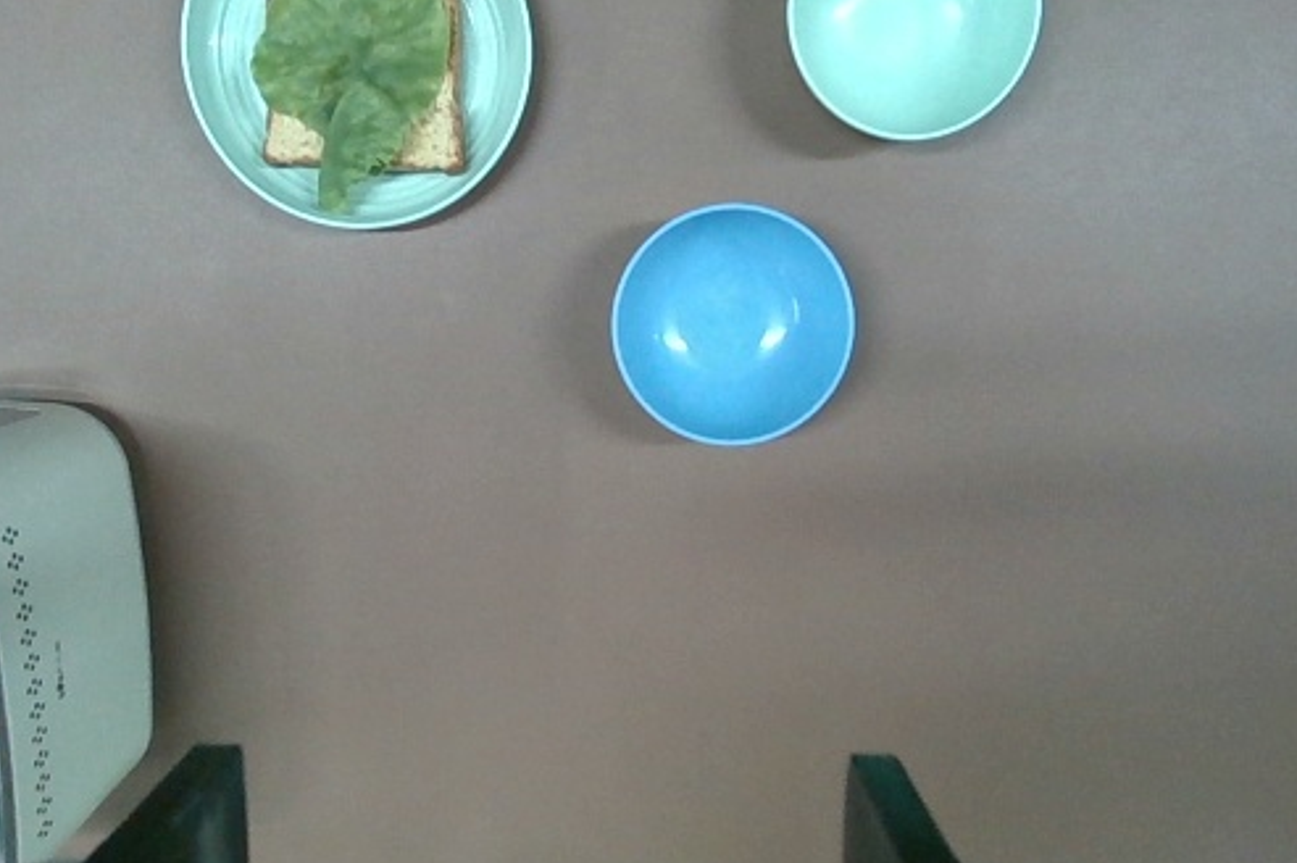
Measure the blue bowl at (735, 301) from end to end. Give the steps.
True size ≈ 13.7 cm
Edge pixels: (734, 203), (734, 445)
Size in the image = 445 - 203 = 242 px
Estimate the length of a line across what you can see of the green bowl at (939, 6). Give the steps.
True size ≈ 13.4 cm
Edge pixels: (787, 6), (1040, 6)
Size in the image = 1040 - 787 = 253 px
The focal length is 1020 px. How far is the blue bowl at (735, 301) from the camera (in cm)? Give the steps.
Distance from the camera = focal length * true size / size in the image = 1020 * 13.7 / 242 = 57.7 cm
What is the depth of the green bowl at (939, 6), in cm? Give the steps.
Distance from the camera = focal length * true size / size in the image = 1020 * 13.4 / 253 = 54.0 cm
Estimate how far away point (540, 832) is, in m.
0.683
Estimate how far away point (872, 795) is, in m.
0.136
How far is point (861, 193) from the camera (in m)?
0.612
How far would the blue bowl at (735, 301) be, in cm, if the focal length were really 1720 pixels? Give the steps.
Distance from the camera = focal length * true size / size in the image = 1720 * 13.7 / 242 = 97.4 cm
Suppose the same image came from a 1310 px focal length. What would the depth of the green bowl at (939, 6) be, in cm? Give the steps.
Distance from the camera = focal length * true size / size in the image = 1310 * 13.4 / 253 = 69.4 cm
